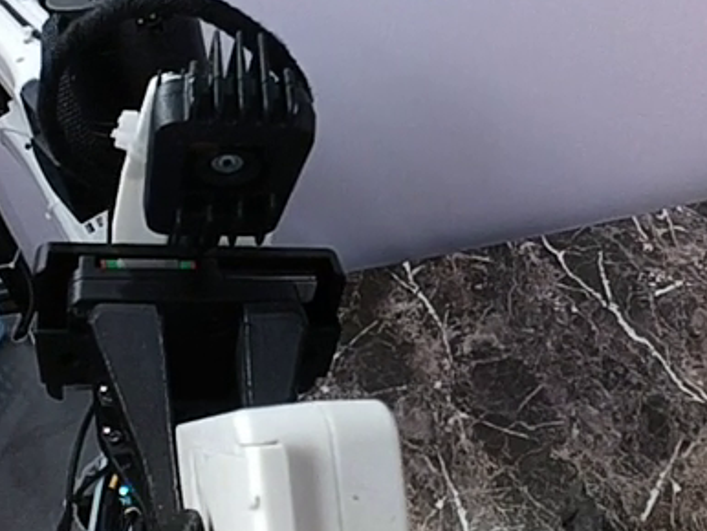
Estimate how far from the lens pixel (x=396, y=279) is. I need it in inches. Depth: 27.1 inches.
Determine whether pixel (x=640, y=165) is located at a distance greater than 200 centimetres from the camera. No
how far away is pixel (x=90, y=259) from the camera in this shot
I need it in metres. Close to 0.179 metres.
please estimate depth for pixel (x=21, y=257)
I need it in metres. It's 0.715 metres away.
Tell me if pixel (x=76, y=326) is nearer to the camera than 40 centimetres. Yes
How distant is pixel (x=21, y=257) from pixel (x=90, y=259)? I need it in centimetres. My estimate is 63.3 centimetres.
